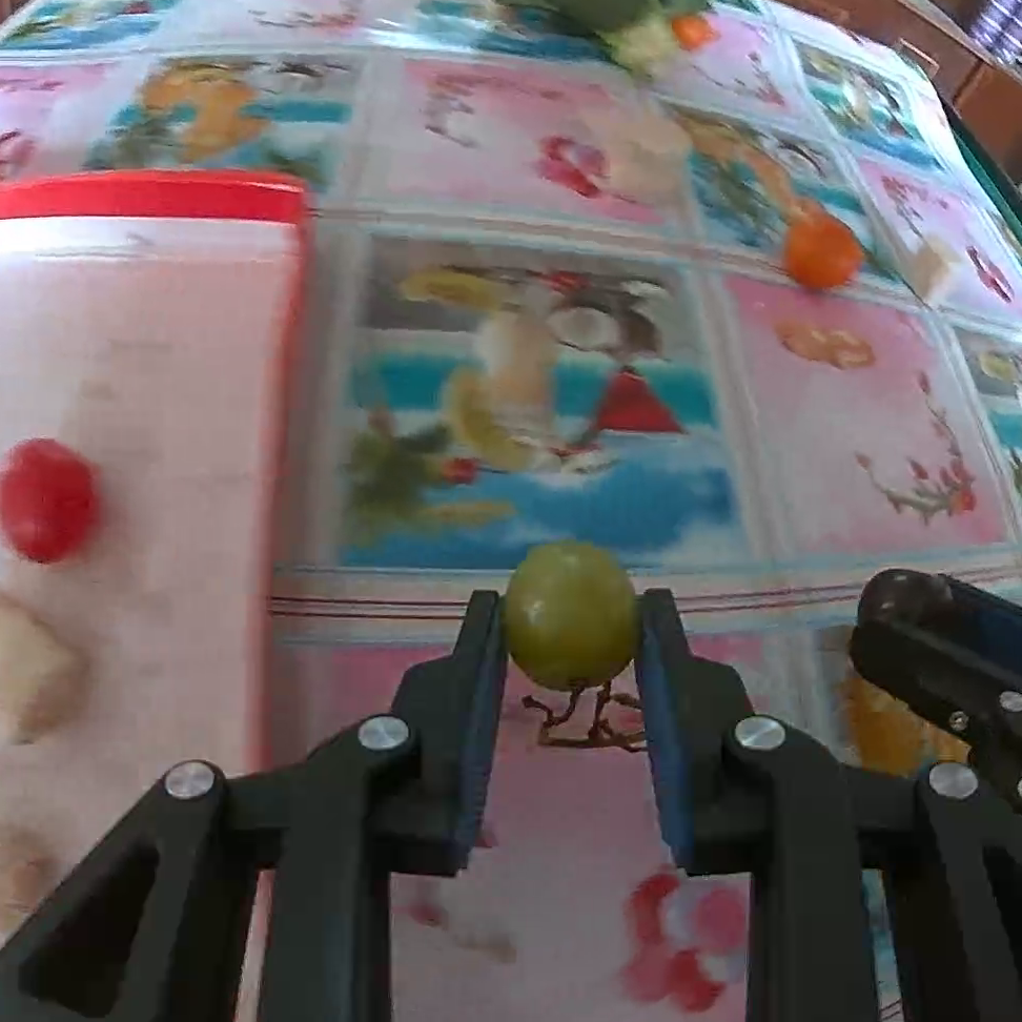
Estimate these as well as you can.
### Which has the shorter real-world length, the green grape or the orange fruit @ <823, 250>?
the green grape

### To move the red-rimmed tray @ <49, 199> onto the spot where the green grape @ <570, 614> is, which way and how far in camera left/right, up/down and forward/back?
right by 18.8 centimeters / down by 11.8 centimeters / back by 5.8 centimeters

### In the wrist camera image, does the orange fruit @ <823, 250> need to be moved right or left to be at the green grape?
left

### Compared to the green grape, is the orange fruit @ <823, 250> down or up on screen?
up

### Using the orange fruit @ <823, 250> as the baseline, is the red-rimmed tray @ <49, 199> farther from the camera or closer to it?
closer

